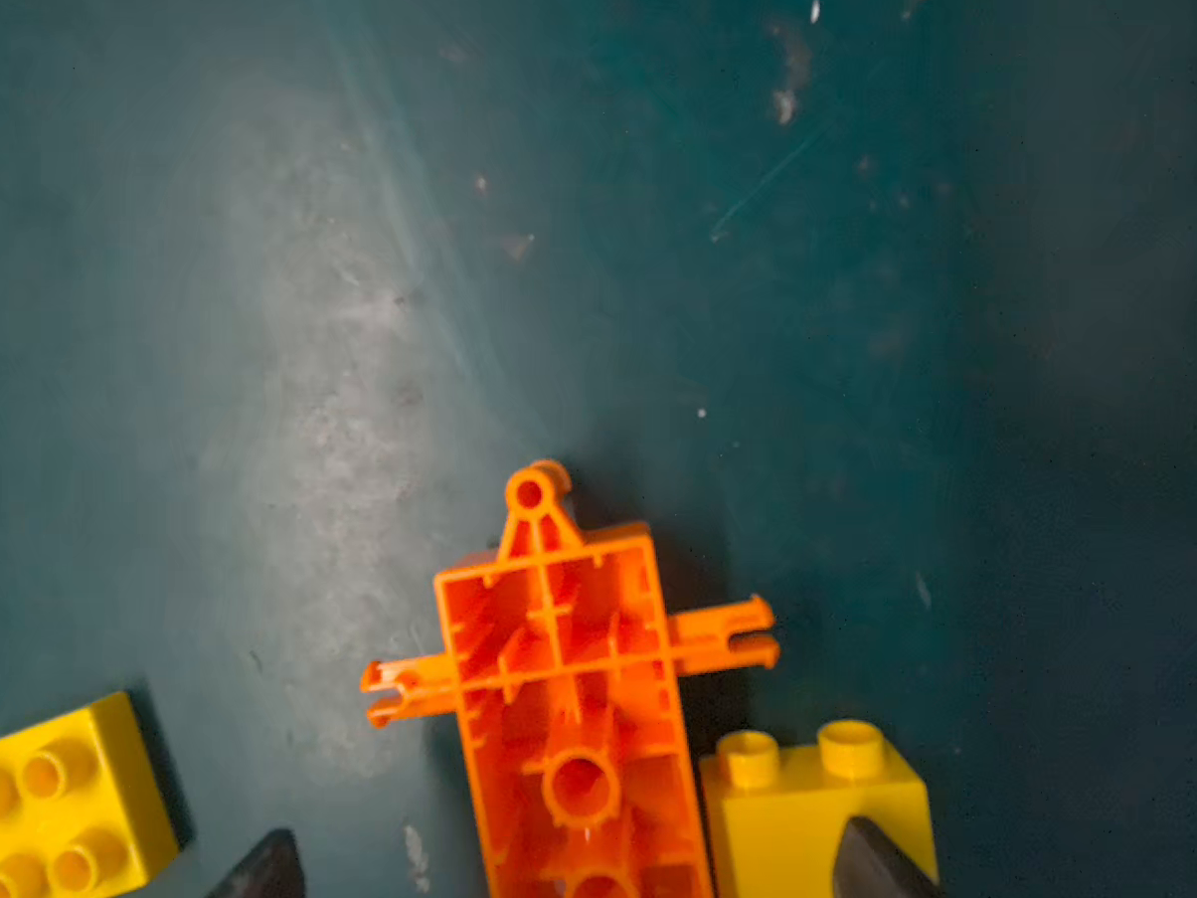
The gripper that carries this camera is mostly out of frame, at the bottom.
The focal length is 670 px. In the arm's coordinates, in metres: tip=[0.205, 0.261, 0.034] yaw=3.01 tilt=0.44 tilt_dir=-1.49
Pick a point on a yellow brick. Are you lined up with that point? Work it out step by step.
Yellow brick: pixel (778, 797)
Spot straight below the gripper: (548, 848)
Gap right in the picture ≈ 0.035 m
Gap up in the picture ≈ 0.006 m
Picture right, in the arm's axes = (cos(yaw), sin(yaw)) = (cos(3.01), sin(3.01)) = (-0.991, 0.131)
Picture up, in the arm's axes = (-sin(yaw), cos(yaw)) = (-0.131, -0.991)
Move = gap right × picture right + gap up × picture up = 0.035 × (-0.991, 0.131) + 0.006 × (-0.131, -0.991) = (-0.035, -0.001) m
Goal = tip + move = (0.205, 0.261) + (-0.035, -0.001) = (0.170, 0.260) m
Distance to move = √((-0.035)² + (-0.001)²) = 0.035 m
Lined up (within 0.02 m)? 0.035 ≥ 0.02, so no
